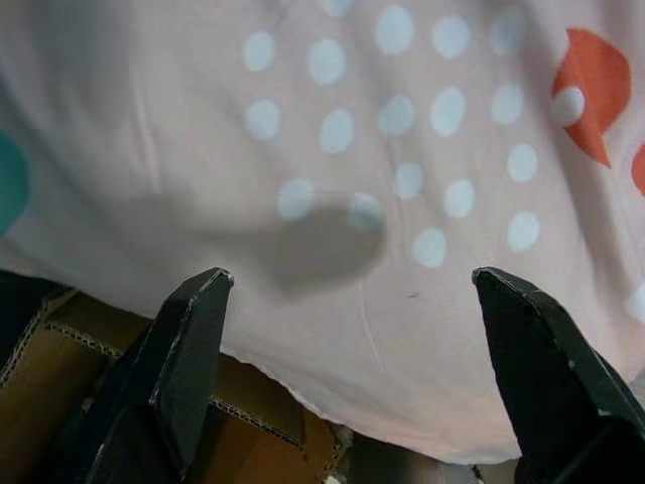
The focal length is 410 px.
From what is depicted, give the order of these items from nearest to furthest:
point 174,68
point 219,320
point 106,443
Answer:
point 106,443, point 219,320, point 174,68

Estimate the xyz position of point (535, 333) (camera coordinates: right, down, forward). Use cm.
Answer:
(4.2, 1.8, 8.1)

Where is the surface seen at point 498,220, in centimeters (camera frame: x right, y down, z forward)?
(6.4, -0.8, 15.2)

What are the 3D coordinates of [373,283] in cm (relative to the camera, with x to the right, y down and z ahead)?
(1.9, 1.7, 16.2)

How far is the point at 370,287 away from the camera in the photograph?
0.163m

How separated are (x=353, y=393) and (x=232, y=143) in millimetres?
123

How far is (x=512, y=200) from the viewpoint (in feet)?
0.492

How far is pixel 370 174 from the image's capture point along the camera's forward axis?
14.4 centimetres

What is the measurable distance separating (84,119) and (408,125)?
109 mm

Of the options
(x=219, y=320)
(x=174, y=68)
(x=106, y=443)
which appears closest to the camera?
(x=106, y=443)

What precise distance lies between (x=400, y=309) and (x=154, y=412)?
0.376 ft

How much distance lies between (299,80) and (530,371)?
0.109m

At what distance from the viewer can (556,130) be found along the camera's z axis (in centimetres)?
14.3

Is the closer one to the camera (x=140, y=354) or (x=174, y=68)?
(x=140, y=354)

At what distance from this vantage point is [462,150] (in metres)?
0.144

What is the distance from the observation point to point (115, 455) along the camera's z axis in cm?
6.3

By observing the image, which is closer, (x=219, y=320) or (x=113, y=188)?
(x=219, y=320)

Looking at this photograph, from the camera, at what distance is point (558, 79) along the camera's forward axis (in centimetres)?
13.6

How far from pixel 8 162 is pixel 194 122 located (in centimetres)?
7.1

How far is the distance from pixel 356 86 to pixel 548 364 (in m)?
0.101

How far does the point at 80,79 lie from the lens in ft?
0.433

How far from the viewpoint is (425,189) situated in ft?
0.478
